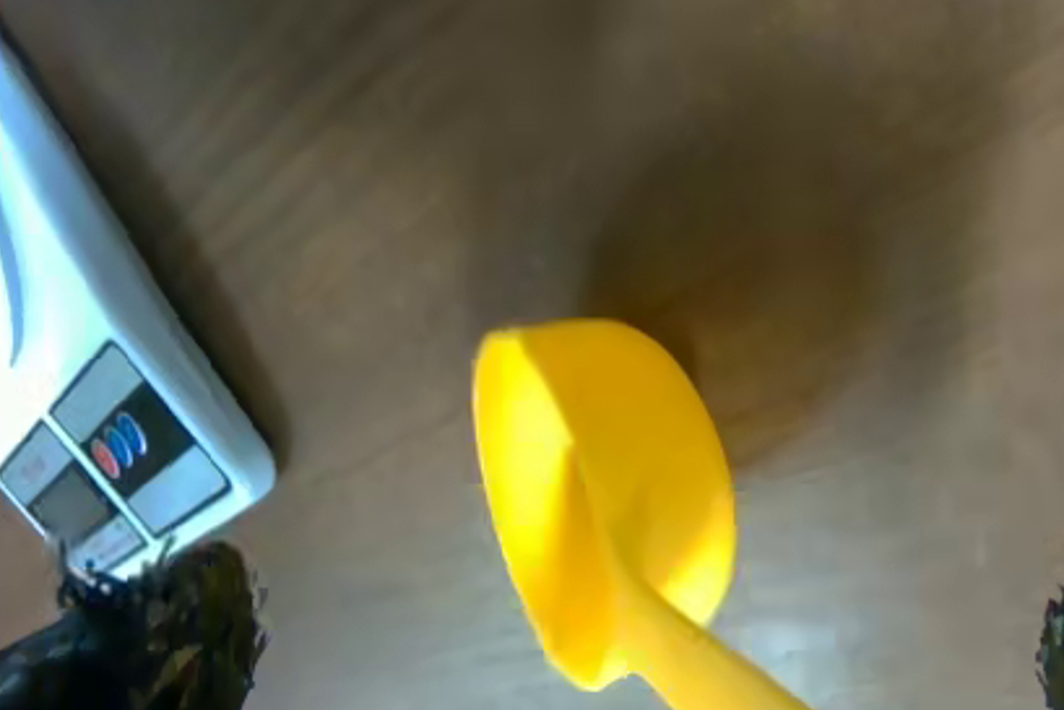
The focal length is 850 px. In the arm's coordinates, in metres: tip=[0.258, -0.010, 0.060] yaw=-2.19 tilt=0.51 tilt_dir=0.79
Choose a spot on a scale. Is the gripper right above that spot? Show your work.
Scale: pixel (115, 443)
Going straight down, the gripper lands at: (852, 360)
Offset right in the image ≈ -0.228 m
Offset up in the image ≈ -0.074 m
Image right, in the arm's axes = (cos(yaw), sin(yaw)) = (cos(-2.19), sin(-2.19)) = (-0.580, -0.814)
Image up, in the arm's axes = (-sin(yaw), cos(yaw)) = (0.814, -0.580)
Move = offset right × image right + offset up × image up = -0.228 × (-0.580, -0.814) + (-0.074) × (0.814, -0.580) = (0.072, 0.229) m
New position = tip + move = (0.258, -0.010) + (0.072, 0.229) = (0.330, 0.219) m
Length of the move = √(0.072² + 0.229²) = 0.240 m
Lined up (within 0.02 m)? 0.240 ≥ 0.02, so no
